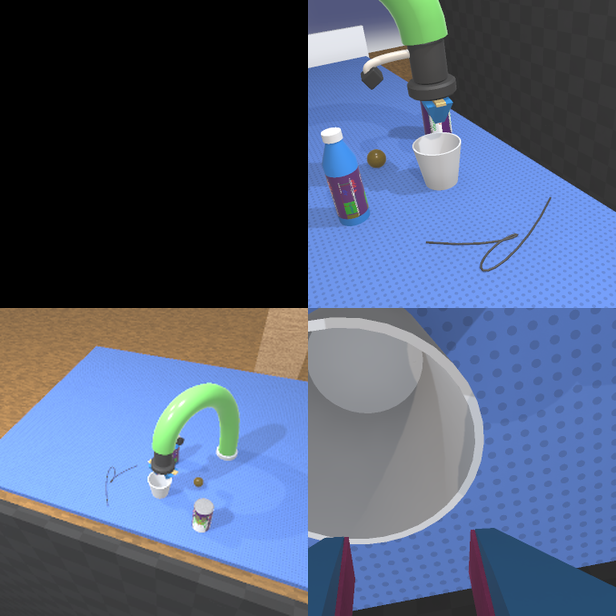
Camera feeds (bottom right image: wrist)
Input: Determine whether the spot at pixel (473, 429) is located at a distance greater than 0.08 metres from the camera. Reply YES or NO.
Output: YES
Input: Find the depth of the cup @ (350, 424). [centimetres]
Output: 21.5 centimetres
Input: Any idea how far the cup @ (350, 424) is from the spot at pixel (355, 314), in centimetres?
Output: 9.6 centimetres
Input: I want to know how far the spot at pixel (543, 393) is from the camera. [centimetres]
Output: 23.7 centimetres
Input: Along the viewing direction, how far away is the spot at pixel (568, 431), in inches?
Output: 10.0 inches
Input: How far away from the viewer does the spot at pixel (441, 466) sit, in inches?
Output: 6.9 inches
